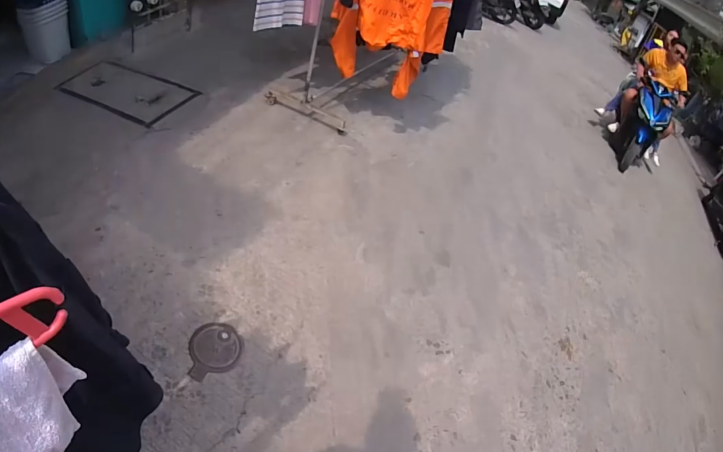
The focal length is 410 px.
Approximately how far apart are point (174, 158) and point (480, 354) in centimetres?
167.4

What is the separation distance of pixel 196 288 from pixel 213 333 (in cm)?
19.8

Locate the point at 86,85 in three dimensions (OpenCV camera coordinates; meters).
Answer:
(-1.740, -1.008, 2.168)

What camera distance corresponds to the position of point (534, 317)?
180.7cm

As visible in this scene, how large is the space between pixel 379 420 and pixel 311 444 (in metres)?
0.260

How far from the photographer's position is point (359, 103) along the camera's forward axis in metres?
2.597

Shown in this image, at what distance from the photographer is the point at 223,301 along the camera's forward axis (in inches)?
57.61

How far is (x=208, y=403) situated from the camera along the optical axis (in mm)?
1178

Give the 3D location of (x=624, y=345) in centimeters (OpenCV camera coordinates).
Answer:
(146.8, 57.4, 184.8)

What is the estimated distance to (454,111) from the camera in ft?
9.287

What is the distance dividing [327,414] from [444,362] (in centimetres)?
51.8

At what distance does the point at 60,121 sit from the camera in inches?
76.63

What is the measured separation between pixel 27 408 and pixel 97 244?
146.7cm

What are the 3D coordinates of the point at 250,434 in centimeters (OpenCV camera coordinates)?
(-34.2, 66.3, 115.6)

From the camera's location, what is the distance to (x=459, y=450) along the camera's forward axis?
1.305 m

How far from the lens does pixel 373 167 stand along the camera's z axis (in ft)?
7.102

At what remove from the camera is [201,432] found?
1.107 m
